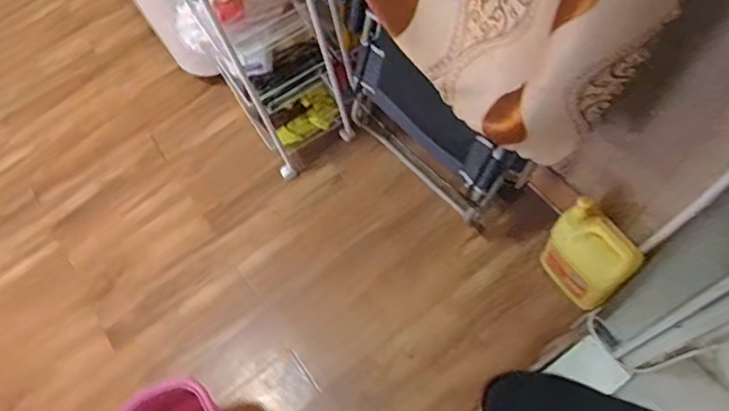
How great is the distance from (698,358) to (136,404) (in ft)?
4.09

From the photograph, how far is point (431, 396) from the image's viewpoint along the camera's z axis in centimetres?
133.3

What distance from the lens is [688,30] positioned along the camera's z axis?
2.654ft

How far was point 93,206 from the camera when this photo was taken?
65.87 inches

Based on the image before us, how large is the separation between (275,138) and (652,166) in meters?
0.91

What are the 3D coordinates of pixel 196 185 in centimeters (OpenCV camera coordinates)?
(-51.4, -6.2, 165.8)

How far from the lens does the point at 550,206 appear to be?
4.883 feet

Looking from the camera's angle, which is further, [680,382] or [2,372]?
[2,372]

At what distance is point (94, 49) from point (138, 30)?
0.577ft

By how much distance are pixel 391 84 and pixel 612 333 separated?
0.81 metres

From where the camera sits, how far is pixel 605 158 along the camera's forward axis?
3.770ft

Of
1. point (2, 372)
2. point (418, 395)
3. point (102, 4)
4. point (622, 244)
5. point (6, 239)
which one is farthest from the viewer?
point (102, 4)

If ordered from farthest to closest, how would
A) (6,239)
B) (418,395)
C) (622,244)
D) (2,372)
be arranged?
1. (6,239)
2. (2,372)
3. (418,395)
4. (622,244)

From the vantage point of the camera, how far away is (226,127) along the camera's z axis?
5.609 feet

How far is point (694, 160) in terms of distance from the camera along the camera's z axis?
1018 millimetres

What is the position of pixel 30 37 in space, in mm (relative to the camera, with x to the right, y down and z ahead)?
(-1226, -619, 1996)

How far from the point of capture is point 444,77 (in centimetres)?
104.2

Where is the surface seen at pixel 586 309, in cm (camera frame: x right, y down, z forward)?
(53.6, 25.1, 130.9)

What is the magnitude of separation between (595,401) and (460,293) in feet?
2.02

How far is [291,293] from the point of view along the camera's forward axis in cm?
154.6

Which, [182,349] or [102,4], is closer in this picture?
[182,349]

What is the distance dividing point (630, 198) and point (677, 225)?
10.5 cm

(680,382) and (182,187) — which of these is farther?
(182,187)
